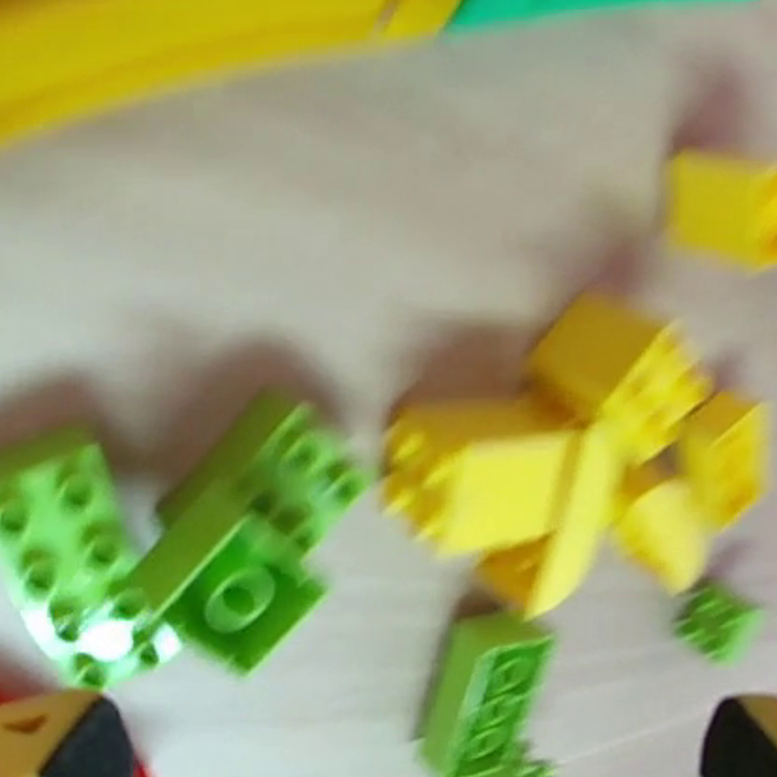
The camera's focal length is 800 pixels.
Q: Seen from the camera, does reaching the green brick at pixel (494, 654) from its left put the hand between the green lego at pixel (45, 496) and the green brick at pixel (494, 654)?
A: Yes
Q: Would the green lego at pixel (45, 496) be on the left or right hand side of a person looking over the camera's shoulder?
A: Left
